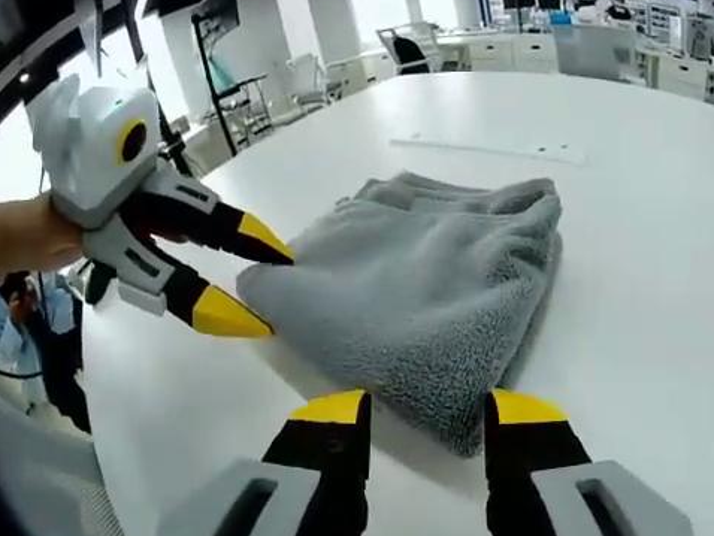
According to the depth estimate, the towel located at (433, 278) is 17cm from the camera.
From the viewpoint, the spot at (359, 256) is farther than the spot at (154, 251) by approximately 5cm.
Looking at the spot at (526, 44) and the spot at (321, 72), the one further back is the spot at (321, 72).
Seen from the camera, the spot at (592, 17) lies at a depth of 158cm.
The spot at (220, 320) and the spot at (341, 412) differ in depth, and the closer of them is the spot at (341, 412).
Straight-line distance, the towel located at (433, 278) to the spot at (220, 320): 12cm.
